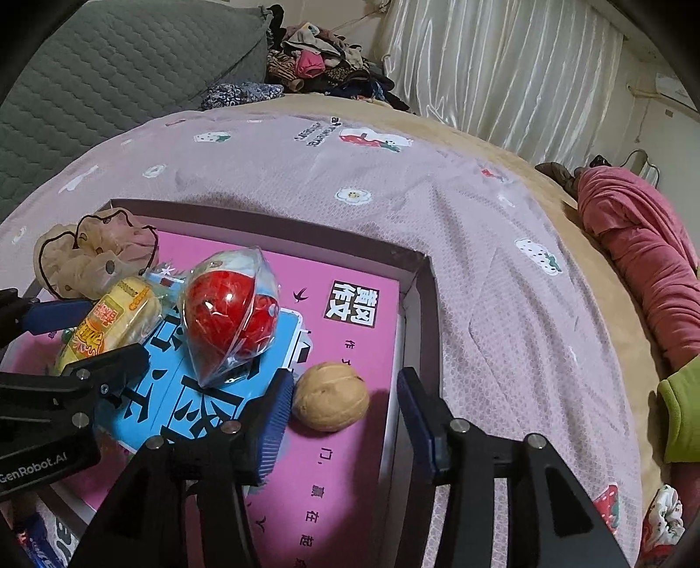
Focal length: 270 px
How wide is the walnut at [330, 395] from the gripper's point of view? No need to be exact.
33 mm
I need to know which is nearer the camera, the walnut at [330, 395] or the box at [262, 223].
the walnut
From where this photo was taken, how far away is the lilac sheet at [437, 218]? No need to be exact.
256 mm
